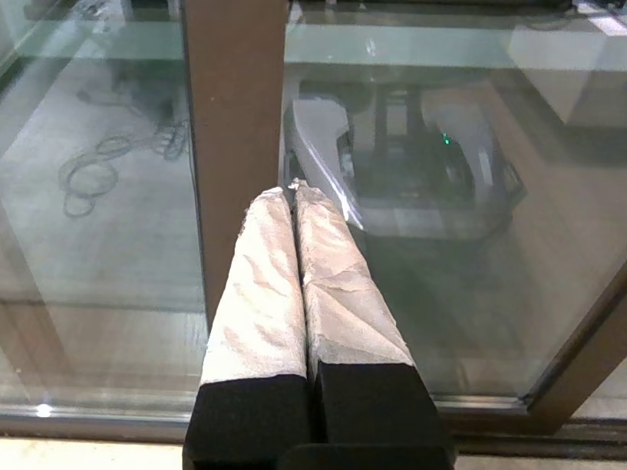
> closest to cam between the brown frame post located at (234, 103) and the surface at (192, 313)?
The brown frame post located at (234, 103)
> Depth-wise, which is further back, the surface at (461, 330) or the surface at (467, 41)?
The surface at (461, 330)
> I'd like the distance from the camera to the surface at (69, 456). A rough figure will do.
961mm
